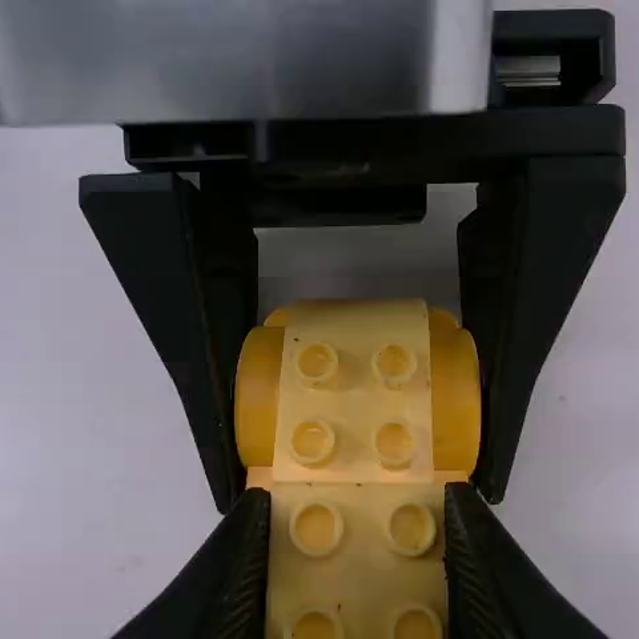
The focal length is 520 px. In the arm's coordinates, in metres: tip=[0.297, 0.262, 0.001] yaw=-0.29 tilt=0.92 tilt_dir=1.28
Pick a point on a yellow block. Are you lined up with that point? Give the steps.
Yellow block: at (365, 570)
Where the gripper would land if lowered straight down: (364, 517)
Offset right in the image ≈ -0.001 m
Offset up in the image ≈ -0.009 m
Image right, in the arm's axes = (cos(yaw), sin(yaw)) = (cos(-0.29), sin(-0.29)) = (0.958, -0.286)
Image up, in the arm's axes = (-sin(yaw), cos(yaw)) = (0.286, 0.958)
Move = offset right * image right + offset up * image up = -0.001 * (0.958, -0.286) + (-0.009) * (0.286, 0.958) = (-0.004, -0.008) m
Goal = tip + move = (0.297, 0.262) + (-0.004, -0.008) = (0.293, 0.254) m
Distance to move = sqrt((-0.004)^2 + (-0.008)^2) = 0.009 m
Lined up (within 0.02 m)? 0.009 < 0.02, so yes
